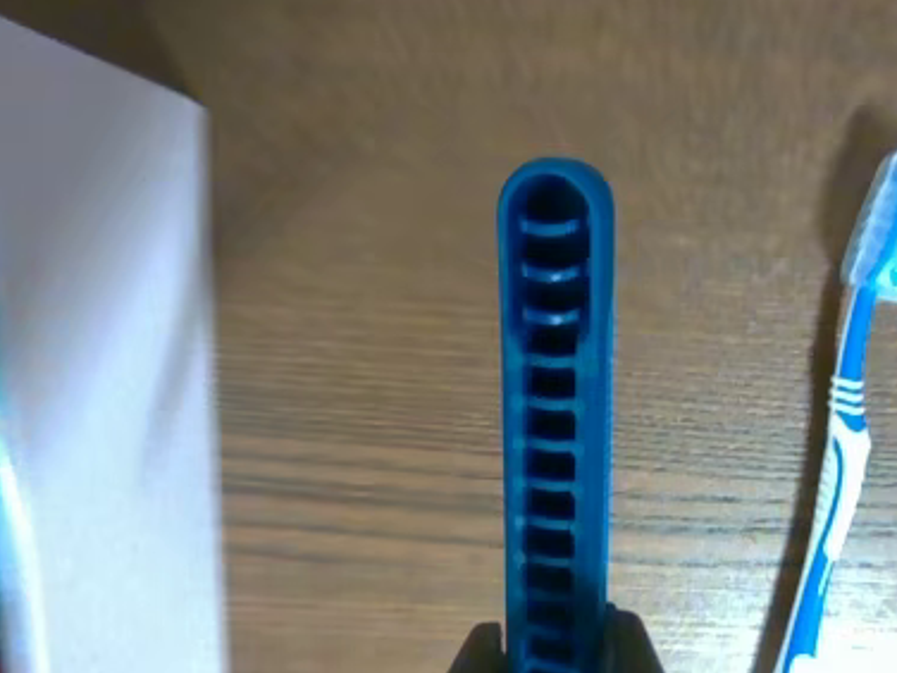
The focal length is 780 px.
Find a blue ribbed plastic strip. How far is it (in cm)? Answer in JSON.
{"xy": [557, 199], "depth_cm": 8.3}
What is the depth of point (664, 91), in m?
0.206
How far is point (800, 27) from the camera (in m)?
0.204
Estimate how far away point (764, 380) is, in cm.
22.1
